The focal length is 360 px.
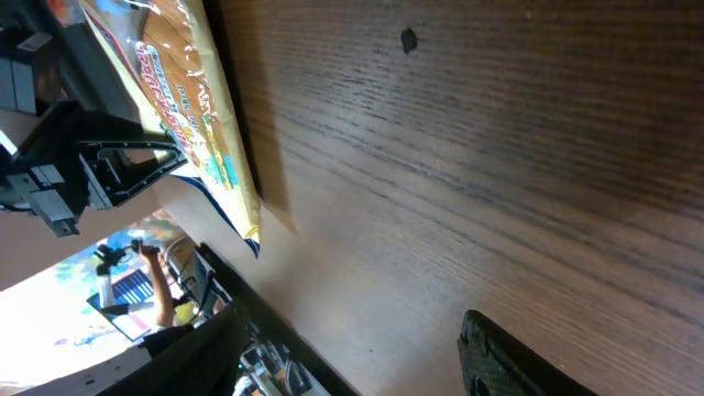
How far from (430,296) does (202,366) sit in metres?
0.11

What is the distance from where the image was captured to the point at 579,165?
8.3 cm

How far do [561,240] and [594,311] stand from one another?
2.4 cm

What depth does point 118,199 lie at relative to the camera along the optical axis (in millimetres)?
282

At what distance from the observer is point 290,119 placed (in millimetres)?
173

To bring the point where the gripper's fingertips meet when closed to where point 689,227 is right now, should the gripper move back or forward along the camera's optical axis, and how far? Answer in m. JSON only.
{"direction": "back", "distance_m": 0.022}

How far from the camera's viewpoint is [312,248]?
246mm

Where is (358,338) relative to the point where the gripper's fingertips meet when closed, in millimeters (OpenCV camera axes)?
(7, 75, 182)

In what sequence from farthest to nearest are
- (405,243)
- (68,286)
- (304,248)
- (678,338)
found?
(68,286) → (304,248) → (405,243) → (678,338)

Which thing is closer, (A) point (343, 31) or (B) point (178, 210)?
(A) point (343, 31)

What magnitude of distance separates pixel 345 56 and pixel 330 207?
8.9 centimetres

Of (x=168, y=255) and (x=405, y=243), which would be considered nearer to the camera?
(x=405, y=243)

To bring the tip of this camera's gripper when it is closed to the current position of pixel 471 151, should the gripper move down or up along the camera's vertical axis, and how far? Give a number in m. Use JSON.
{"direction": "up", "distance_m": 0.048}

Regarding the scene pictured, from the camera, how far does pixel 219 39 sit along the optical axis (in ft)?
0.60

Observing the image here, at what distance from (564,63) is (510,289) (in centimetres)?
7.7

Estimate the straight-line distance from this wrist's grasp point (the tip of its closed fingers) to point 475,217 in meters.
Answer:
0.05

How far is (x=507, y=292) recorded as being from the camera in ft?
0.41

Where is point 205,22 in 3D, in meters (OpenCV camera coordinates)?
(-0.069, -0.084, 0.170)

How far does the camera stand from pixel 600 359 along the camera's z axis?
109 millimetres

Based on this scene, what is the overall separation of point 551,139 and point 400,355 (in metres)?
0.19

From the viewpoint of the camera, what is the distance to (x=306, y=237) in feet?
0.80

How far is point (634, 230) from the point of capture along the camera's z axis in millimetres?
81

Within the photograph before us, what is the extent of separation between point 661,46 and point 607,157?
0.02 m

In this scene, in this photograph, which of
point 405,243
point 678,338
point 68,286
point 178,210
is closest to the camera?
point 678,338

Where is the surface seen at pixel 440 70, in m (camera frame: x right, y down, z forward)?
(0.025, -0.034, 0.097)

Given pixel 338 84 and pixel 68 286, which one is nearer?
pixel 338 84

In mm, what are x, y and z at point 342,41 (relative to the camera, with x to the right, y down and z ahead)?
(-2, -52, 118)
